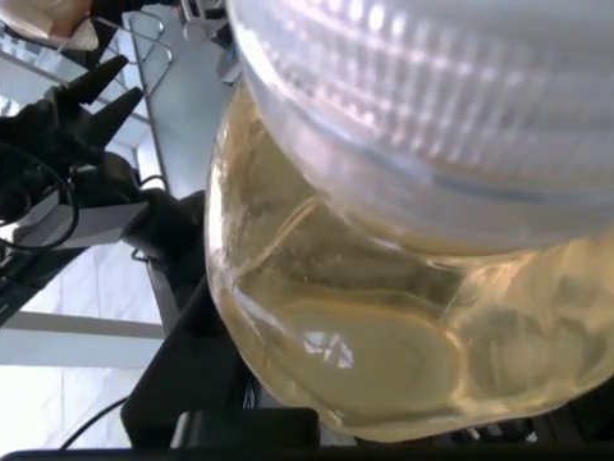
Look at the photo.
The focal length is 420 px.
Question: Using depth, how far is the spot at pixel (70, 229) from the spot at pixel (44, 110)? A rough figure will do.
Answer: 131 mm.

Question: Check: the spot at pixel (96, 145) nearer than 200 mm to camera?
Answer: Nope.

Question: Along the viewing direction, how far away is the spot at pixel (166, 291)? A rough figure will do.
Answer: 597 mm.

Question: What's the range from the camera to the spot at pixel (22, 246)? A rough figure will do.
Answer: 495 mm.

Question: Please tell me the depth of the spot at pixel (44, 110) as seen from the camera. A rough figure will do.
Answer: 472 mm.

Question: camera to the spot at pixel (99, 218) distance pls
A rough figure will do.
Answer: 515 mm.

